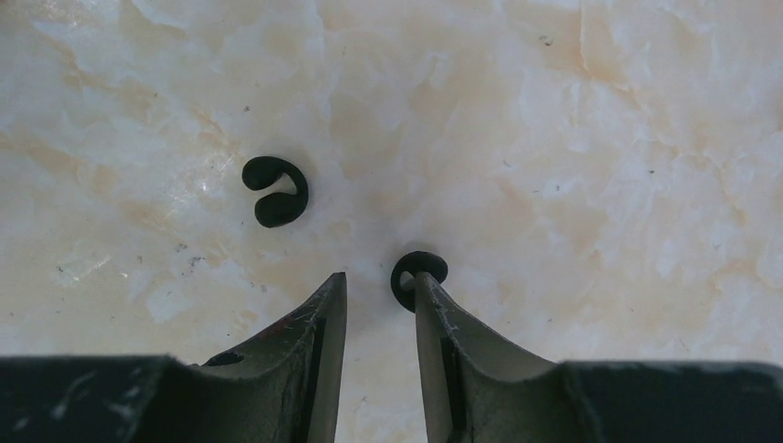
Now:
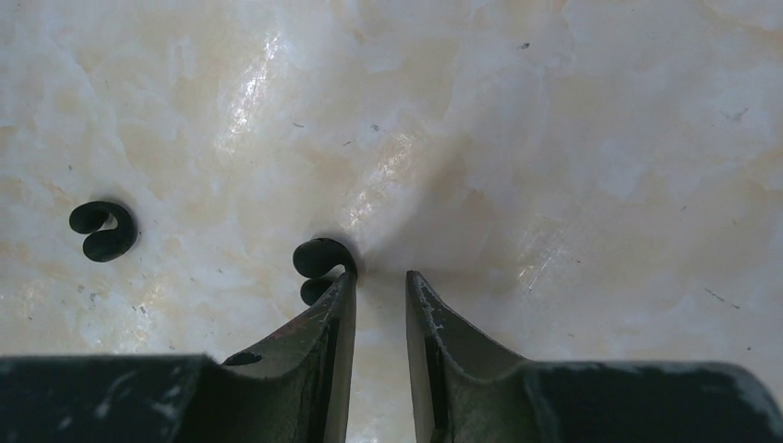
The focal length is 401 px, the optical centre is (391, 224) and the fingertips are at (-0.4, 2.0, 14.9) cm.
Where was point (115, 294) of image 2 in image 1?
[232, 264]
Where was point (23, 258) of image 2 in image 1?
[100, 188]
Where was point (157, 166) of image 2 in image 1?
[361, 148]
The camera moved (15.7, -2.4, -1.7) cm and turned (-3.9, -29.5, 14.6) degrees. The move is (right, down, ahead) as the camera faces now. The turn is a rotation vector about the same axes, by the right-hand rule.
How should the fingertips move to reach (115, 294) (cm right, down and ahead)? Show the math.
In image 1: (232, 264)
Lens distortion: small
With the camera's turn undone = (232, 264) rotated by (3.9, 29.5, -14.6) degrees = (455, 245)
Parallax in x = 455 - 115 = 340 px
Pixels from centre = 455 - 391 = 64 px
Depth = (focal length × move right - pixels from centre × move ahead) / parallax = (401 × 15.7 - 64 × (-1.7)) / 340 = (6295.7 - (-108.8)) / 340 = 6404.5 / 340 = 18.8 cm
Right of the camera ≈ -13.1 cm
Down from the camera ≈ 3.4 cm
Offset = (right, down, depth) - fingertips = (-13.1, 3.4, 18.8) - (-0.4, 2.0, 14.9) = (-12.7, 1.4, 3.9) cm
Between the fingers? no
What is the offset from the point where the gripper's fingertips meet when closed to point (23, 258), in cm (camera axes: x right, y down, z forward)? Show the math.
In image 1: (100, 188)
Lens distortion: small
With the camera's turn undone = (100, 188) rotated by (3.9, 29.5, -14.6) degrees = (341, 207)
Parallax in x = 341 - 23 = 318 px
Pixels from centre = 341 - 391 = -50 px
Depth = (focal length × move right - pixels from centre × move ahead) / parallax = (401 × 15.7 - (-50) × (-1.7)) / 318 = (6295.7 - 85) / 318 = 6210.7 / 318 = 19.5 cm
Right of the camera ≈ -18.2 cm
Down from the camera ≈ 1.7 cm
Offset = (right, down, depth) - fingertips = (-18.2, 1.7, 19.5) - (-0.4, 2.0, 14.9) = (-17.8, -0.3, 4.6) cm
Between the fingers? no
